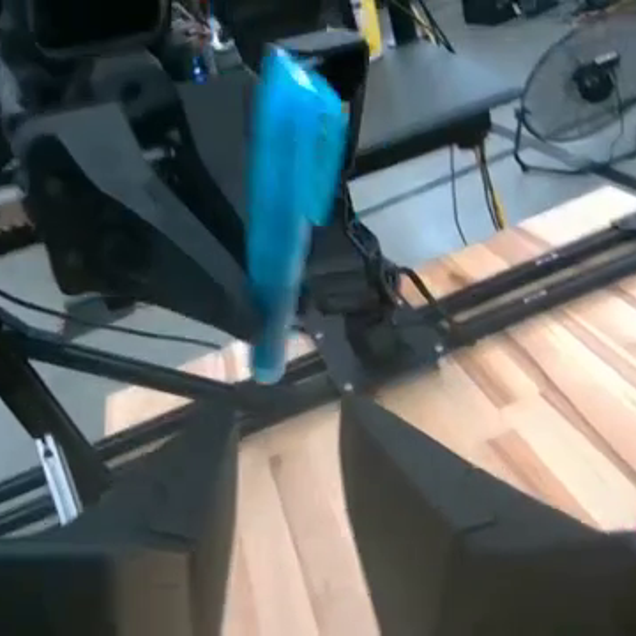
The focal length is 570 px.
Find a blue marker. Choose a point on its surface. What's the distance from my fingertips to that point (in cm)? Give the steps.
Where the fingertips would meet: at (292, 420), depth ≈ 10.9 cm
Blue marker: at (299, 106), depth ≈ 10.3 cm
Forward = object depth - fingertip depth = 10.3 - 10.9 = -0.6 cm
Right of the fingertips ≈ 0.1 cm
Down from the fingertips ≈ -5.7 cm
Distance = √(forward² + right² + down²) = √((-0.6)² + 0.1² + (-5.7)²) = 5.7 cm
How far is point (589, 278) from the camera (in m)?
0.633
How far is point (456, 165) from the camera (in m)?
2.873
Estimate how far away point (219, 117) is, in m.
0.175
